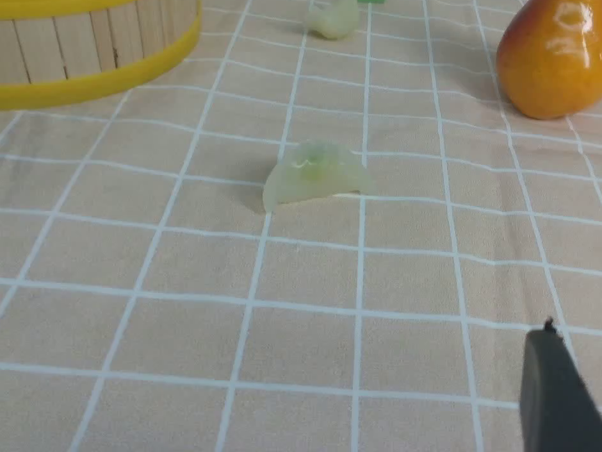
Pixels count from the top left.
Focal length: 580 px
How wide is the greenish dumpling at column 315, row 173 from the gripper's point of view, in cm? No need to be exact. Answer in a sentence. In reality, the greenish dumpling at column 315, row 173 is 3cm wide.
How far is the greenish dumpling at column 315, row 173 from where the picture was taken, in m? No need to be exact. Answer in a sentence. The greenish dumpling at column 315, row 173 lies at roughly 0.31m from the camera.
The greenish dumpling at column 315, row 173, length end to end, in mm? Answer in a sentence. The real-world length of the greenish dumpling at column 315, row 173 comes to approximately 54mm.
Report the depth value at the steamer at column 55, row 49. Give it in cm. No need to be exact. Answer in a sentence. In camera coordinates, the steamer at column 55, row 49 has a depth of 32cm.
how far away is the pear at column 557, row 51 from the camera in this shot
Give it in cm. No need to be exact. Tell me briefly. The pear at column 557, row 51 sits 38cm from the camera.
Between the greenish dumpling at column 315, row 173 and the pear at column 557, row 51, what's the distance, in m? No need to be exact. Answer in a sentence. Going straight from the greenish dumpling at column 315, row 173 to the pear at column 557, row 51 covers 0.18m.
